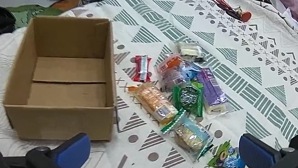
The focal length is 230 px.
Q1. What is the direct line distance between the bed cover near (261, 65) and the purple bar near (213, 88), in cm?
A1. 23.0 cm

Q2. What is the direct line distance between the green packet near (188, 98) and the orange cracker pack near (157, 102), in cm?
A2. 5.4 cm

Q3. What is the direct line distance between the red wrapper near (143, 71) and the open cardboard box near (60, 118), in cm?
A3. 20.5 cm

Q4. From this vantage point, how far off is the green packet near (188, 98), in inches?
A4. 15.6 in

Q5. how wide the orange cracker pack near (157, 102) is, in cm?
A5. 3.9 cm

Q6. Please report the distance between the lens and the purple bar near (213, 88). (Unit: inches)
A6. 17.3 in

